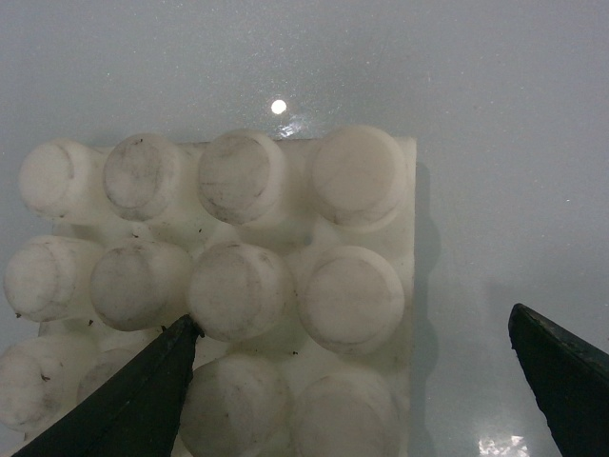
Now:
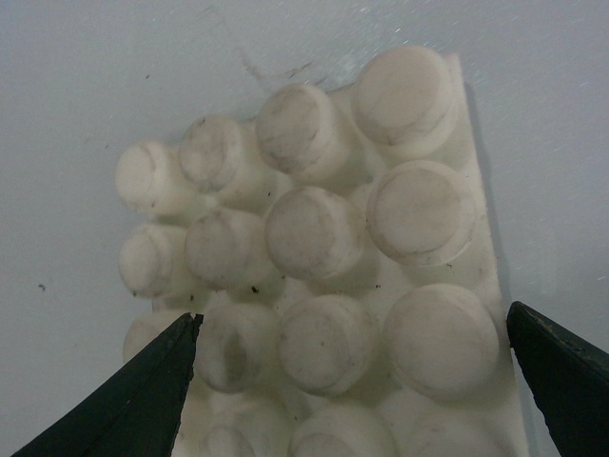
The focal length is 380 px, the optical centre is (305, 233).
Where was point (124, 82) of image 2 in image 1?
out of view
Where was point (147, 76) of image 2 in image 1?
out of view
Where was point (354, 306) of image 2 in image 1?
moved
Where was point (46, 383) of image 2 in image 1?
out of view
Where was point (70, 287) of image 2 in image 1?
out of view
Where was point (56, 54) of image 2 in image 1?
out of view
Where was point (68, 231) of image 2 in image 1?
out of view
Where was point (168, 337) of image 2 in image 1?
on the gripper
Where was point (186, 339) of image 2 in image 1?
on the gripper
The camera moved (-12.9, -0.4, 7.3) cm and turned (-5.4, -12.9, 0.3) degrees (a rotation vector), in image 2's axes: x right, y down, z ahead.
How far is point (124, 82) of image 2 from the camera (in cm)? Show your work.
Match in image 1: out of view, so can't triangulate
Depth ≈ 18.5 cm
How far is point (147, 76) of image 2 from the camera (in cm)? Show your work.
Match in image 1: out of view, so can't triangulate
Depth ≈ 17.6 cm
